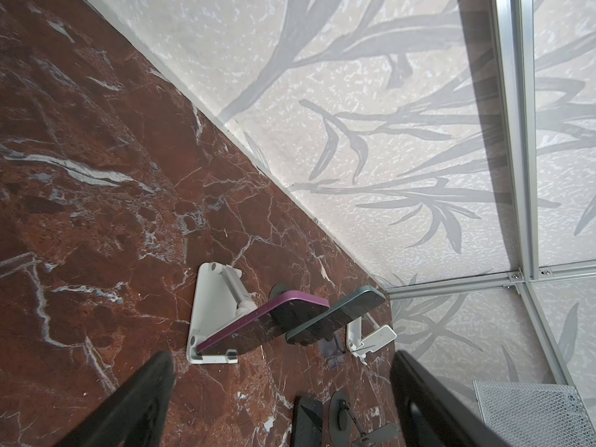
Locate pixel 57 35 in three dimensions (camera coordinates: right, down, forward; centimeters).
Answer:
(-25.7, -18.8, 25.0)

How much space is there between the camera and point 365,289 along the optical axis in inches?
13.12

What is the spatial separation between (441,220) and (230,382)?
57.2cm

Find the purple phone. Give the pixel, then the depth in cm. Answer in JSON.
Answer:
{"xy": [254, 325], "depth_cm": 24.2}

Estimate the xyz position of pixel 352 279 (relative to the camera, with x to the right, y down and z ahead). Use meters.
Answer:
(0.147, 0.143, 0.697)

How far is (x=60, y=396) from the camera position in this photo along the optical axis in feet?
0.620

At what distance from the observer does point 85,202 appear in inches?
9.22

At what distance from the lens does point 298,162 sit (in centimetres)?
51.7

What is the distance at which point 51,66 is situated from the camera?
0.783ft

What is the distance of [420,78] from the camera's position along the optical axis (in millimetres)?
379

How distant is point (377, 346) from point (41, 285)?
588 mm

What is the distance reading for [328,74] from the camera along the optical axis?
38.1 centimetres

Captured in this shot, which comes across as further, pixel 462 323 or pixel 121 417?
pixel 462 323

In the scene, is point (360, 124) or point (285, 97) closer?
point (285, 97)

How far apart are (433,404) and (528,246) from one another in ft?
2.422

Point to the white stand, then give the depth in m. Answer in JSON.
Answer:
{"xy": [208, 309], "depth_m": 0.306}

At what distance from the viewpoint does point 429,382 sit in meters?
0.077

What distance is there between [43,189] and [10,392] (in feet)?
0.494

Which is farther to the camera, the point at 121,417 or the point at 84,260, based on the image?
the point at 84,260
